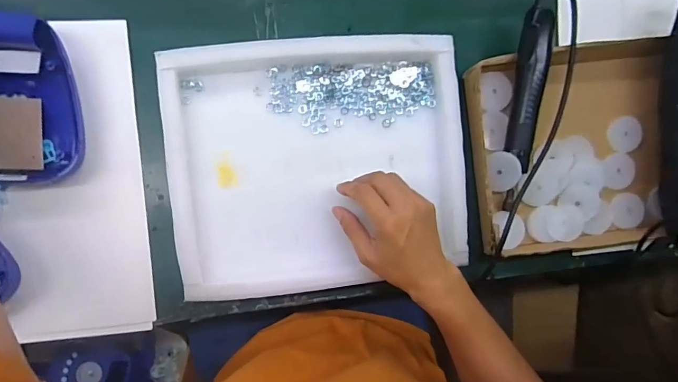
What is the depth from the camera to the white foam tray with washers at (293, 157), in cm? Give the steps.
Opposite edges: (166, 167), (465, 167)
Actual size across the view ≈ 36.8 cm
Size in pixels = 465 - 166 = 299 px
Focal length ≈ 400 px
Depth = focal length × actual size / size in pixels = 400 × 36.8 / 299 = 49.2 cm
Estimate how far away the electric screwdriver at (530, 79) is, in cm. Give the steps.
Opposite edges: (549, 8), (522, 173)
Actual size across the view ≈ 21.3 cm
Size in pixels = √((549 - 522)² + (173 - 8)²) = 167 px
Depth = focal length × actual size / size in pixels = 400 × 21.3 / 167 = 51.0 cm
